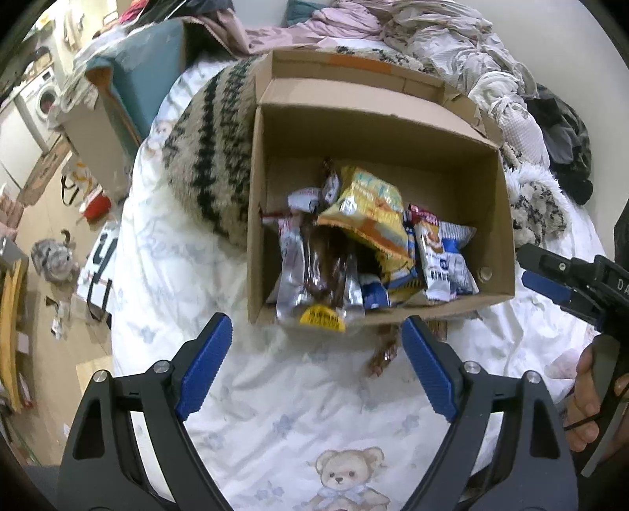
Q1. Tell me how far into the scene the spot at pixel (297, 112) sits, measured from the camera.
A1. approx. 19.0 centimetres

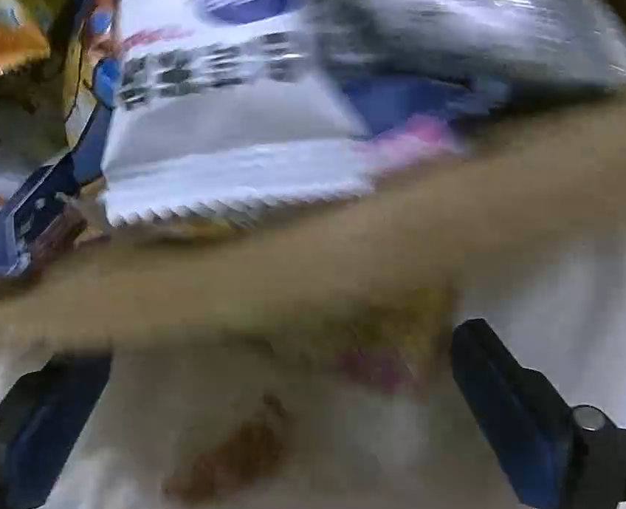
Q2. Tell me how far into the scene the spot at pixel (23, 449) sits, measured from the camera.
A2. approx. 6.4 centimetres

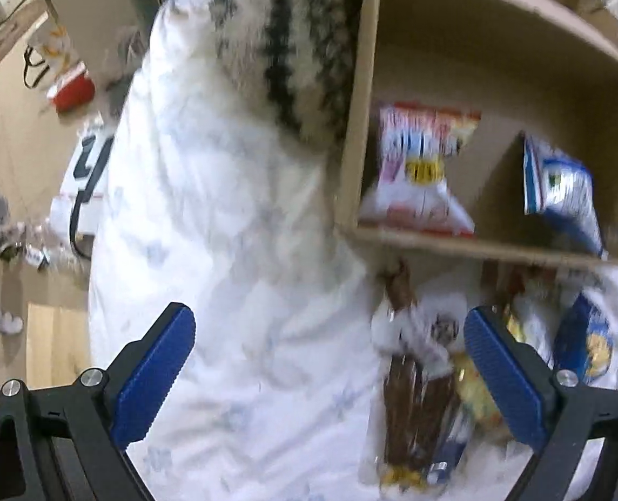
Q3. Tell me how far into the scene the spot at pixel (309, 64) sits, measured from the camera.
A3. approx. 22.6 centimetres

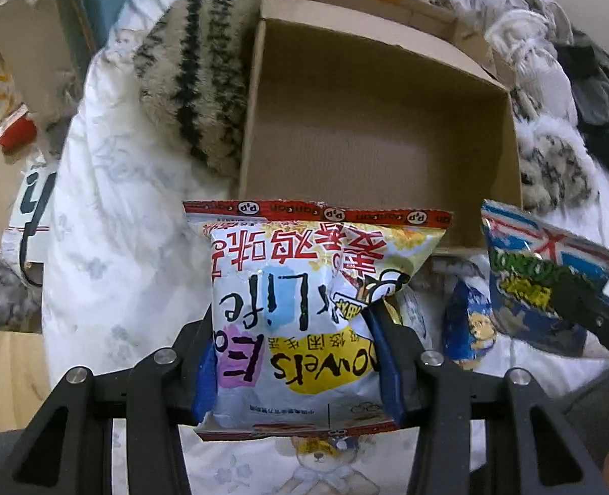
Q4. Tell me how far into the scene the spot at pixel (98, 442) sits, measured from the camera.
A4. approx. 5.3 centimetres

